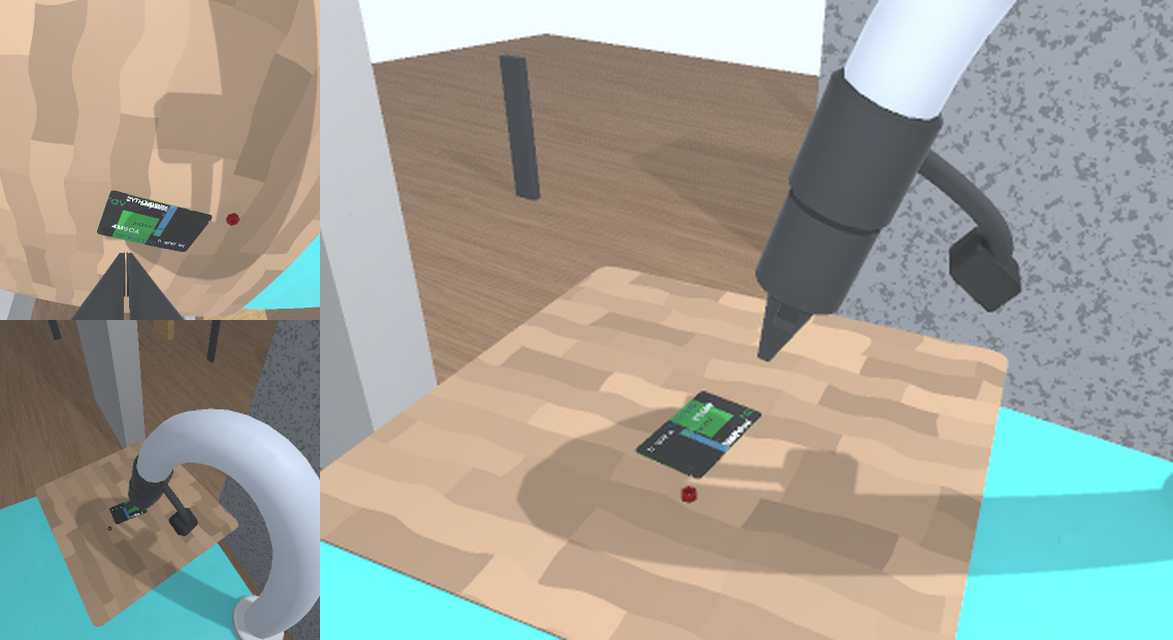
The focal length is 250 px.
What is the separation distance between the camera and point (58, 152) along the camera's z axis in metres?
0.160

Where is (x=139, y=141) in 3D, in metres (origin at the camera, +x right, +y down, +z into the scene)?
(-0.013, -0.011, 0.159)

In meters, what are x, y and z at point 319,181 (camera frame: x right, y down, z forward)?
(0.136, 0.015, 0.185)

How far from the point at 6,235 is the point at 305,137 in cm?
27.6

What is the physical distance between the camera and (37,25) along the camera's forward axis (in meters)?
0.112

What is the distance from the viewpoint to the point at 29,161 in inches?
6.39

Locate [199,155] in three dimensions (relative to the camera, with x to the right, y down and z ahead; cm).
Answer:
(2.6, -0.3, 16.7)

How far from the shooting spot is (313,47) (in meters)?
0.125

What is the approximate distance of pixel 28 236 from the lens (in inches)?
8.31

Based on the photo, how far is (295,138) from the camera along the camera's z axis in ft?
0.530

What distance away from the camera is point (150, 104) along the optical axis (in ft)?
0.476

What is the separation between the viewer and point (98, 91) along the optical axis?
0.453ft

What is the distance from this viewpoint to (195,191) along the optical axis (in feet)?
0.606
